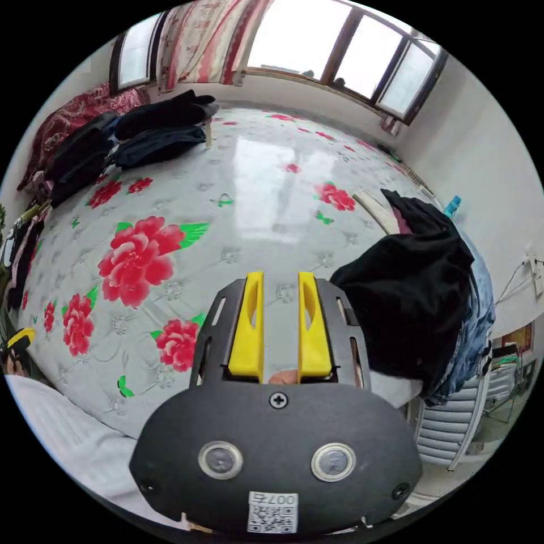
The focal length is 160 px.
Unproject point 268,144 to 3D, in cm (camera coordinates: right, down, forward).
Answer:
(-1.9, -53.6, 50.7)

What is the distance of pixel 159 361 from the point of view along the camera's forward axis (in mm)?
181

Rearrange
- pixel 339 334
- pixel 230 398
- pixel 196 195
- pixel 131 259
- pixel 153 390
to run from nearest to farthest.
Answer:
1. pixel 230 398
2. pixel 339 334
3. pixel 153 390
4. pixel 131 259
5. pixel 196 195

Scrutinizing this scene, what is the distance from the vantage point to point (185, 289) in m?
0.232

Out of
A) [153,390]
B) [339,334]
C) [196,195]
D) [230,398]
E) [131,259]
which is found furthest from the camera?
[196,195]

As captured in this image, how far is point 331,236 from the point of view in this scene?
34.2cm

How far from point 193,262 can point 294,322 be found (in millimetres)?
196

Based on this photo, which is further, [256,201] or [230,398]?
[256,201]

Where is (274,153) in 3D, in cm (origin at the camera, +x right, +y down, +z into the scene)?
(0.6, -45.0, 47.4)

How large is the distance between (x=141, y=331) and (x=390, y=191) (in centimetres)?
96.0

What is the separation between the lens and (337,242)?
33.7 centimetres

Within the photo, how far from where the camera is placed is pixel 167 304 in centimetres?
21.6

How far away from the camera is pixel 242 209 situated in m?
0.324

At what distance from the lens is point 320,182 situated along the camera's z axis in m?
0.438

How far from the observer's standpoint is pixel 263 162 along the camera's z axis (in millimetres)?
427

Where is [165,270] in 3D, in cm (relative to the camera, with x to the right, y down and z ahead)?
(-18.3, -1.3, 23.6)

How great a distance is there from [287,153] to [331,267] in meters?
0.483

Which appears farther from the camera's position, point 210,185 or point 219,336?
point 210,185

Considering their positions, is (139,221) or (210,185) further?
(210,185)

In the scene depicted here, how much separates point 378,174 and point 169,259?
0.996m

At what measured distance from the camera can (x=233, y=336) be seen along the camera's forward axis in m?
0.072

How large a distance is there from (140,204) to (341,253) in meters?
0.492

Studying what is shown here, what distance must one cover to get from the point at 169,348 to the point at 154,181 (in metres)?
0.433
